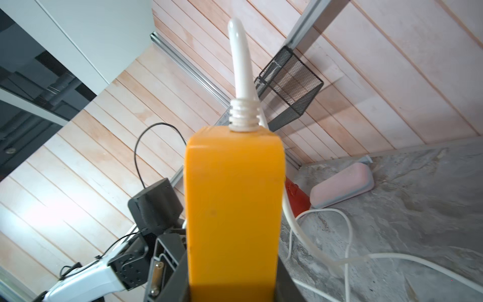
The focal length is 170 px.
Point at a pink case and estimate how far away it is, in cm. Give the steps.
Position in the image: (353, 181)
Opposite edges: (310, 196), (371, 173)
Size in the image = √((371 − 310)² + (196 − 173)²) = 65 px
Real size ≈ 17.1 cm
Distance = focal length × real size / size in the image = 170 × 17.1 / 65 = 44.7 cm
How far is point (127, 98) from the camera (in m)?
0.789
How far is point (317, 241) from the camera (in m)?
0.449
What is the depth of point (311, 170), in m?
0.714
